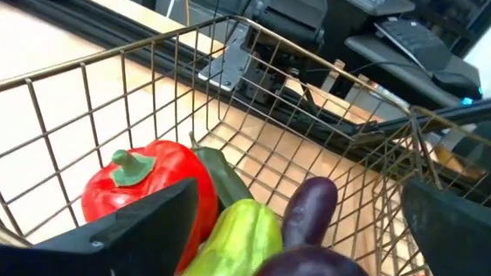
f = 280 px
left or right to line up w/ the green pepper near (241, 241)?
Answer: The answer is left.
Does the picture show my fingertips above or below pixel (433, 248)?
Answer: In the picture, the fingertips are above pixel (433, 248).
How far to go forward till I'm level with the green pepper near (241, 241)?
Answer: That'd be 44 millimeters.
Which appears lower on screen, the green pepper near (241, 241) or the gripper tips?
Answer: The green pepper near (241, 241) is lower in the image.
